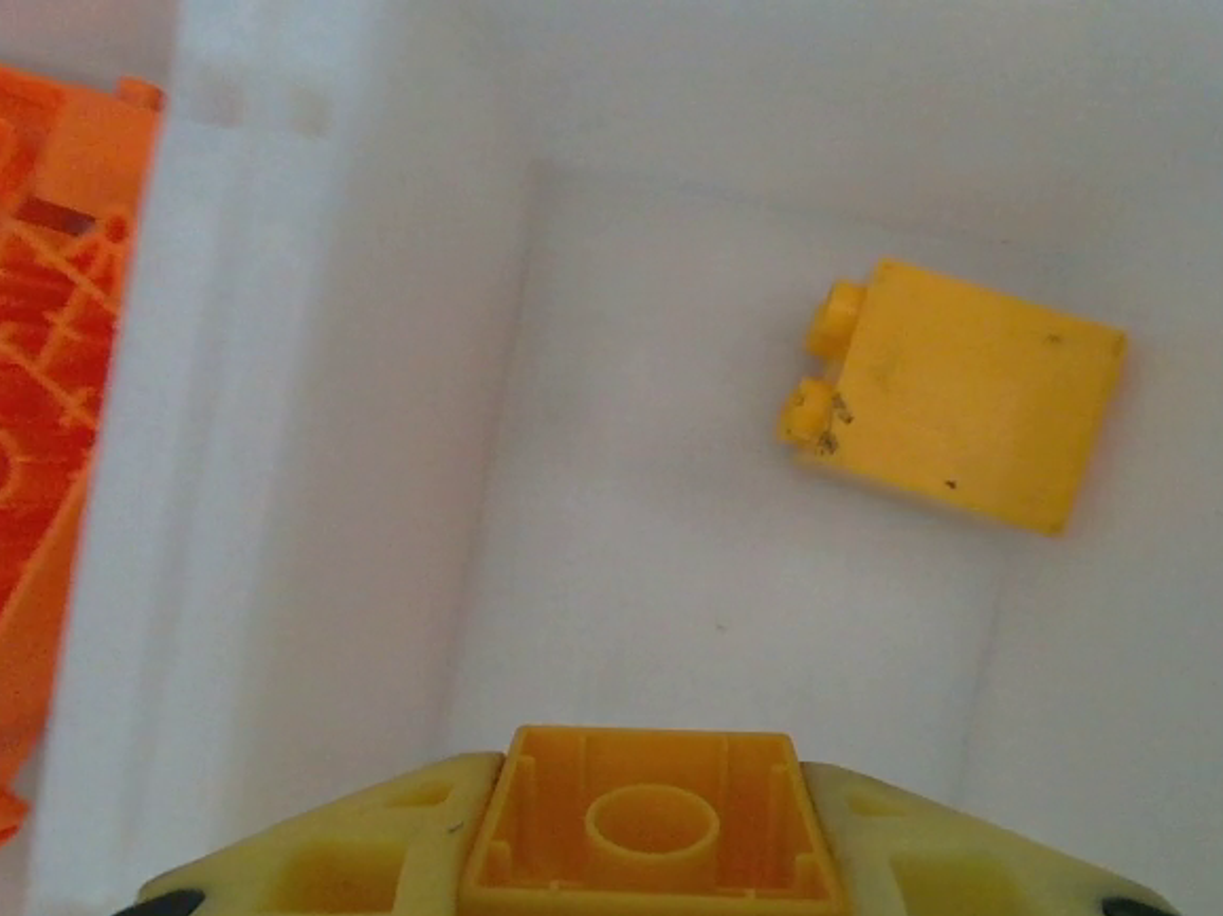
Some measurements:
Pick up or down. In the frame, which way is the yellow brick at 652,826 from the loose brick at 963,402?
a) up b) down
b
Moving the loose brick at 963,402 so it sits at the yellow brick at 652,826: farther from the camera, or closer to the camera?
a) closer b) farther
a
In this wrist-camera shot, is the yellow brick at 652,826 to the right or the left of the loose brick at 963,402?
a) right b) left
b
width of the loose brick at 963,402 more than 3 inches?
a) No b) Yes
a
